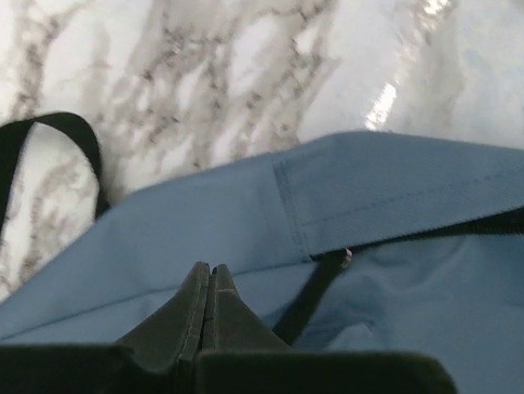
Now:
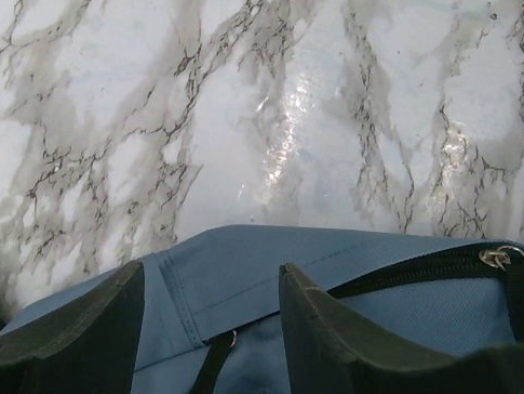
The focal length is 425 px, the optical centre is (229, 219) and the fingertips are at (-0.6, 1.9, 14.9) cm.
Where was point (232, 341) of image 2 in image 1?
[345, 261]
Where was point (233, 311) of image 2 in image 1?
[350, 228]
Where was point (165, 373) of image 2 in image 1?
[266, 283]
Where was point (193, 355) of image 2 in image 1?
[299, 269]
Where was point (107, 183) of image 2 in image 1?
[229, 71]
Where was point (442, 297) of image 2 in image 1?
out of view
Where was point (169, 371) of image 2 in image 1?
[269, 281]
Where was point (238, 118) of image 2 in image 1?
[394, 3]
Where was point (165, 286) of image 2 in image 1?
[277, 189]
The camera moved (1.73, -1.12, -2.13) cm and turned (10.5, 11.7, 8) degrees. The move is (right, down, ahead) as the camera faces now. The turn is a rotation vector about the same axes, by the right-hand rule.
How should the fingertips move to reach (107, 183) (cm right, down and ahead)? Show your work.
Same point in image 1: (229, 71)
Lens distortion: small
With the camera's turn undone = (229, 71) rotated by (-10.5, -11.7, -8) degrees = (128, 159)
Shift in y = 159 - 183 = -24 px
Pixels from centre = 159 - 219 = -60 px
Depth = (focal length * move down - pixels from centre * move ahead) / shift = (425 * (-1.12) - (-60) * (-2.13)) / (-24) = (-476 - 127.8) / (-24) = -603.8 / (-24) = 25.2 cm
Right of the camera = (x - centre x) * depth / focal length = (107 - 229) * 25.2 / 425 = -7.2 cm
Down from the camera = (y - centre y) * depth / focal length = (183 - 219) * 25.2 / 425 = -2.1 cm
Offset = (right, down, depth) - fingertips = (-7.2, -2.1, 25.2) - (-0.6, 1.9, 14.9) = (-6.6, -4.0, 10.3) cm
Between the fingers? no
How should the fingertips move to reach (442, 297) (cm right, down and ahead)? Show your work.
Same point in image 1: out of view, so can't triangulate
Depth ~ 18.0 cm
Right of the camera = (x - centre x) * depth / focal length = (442 - 229) * 18.0 / 425 = 9.0 cm
Down from the camera = (y - centre y) * depth / focal length = (297 - 219) * 18.0 / 425 = 3.3 cm
Offset = (right, down, depth) - fingertips = (9.0, 3.3, 18.0) - (-0.6, 1.9, 14.9) = (9.6, 1.4, 3.1) cm
Between the fingers? no
